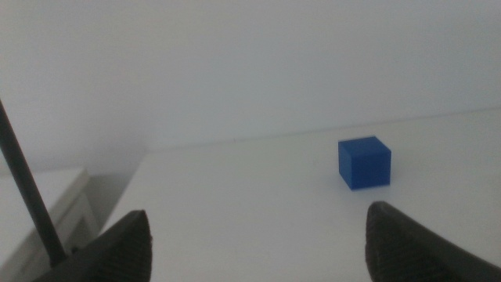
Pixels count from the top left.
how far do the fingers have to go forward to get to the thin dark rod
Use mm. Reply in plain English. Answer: Projected onto the approach axis, the distance from the fingertips to the thin dark rod comes to 236 mm.
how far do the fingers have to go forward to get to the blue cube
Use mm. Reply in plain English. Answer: Projected onto the approach axis, the distance from the fingertips to the blue cube comes to 292 mm.
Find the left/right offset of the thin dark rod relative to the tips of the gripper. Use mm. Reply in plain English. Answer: The off-center distance of the thin dark rod from the gripper centerline is 247 mm to the left.
